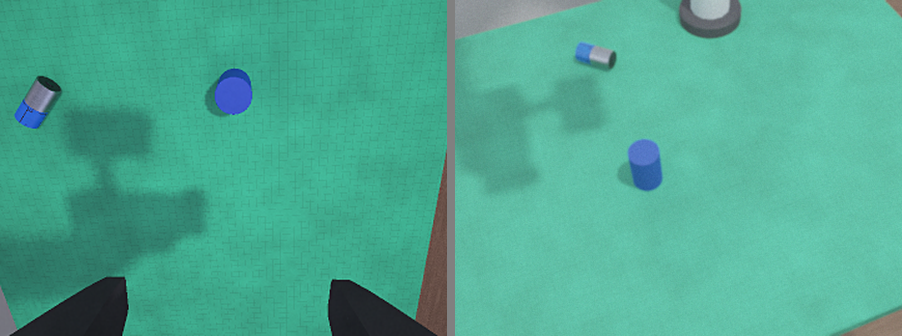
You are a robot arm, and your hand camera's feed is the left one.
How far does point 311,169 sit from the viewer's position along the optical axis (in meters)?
0.43

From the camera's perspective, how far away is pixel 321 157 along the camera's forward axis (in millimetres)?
426

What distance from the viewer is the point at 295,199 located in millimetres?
447

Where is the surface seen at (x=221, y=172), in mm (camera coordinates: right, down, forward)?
(-2, 6, 438)

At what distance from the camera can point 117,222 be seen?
1.542 ft

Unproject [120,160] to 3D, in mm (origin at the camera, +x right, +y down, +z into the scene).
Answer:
(-118, -8, 438)

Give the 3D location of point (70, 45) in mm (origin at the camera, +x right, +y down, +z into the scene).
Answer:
(-154, -123, 392)

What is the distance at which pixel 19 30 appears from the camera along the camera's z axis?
0.39m

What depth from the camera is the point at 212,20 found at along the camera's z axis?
37.7 centimetres

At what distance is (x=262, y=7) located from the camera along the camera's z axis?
0.37m

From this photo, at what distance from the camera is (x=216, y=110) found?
1.347 feet

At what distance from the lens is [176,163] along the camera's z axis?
436 millimetres
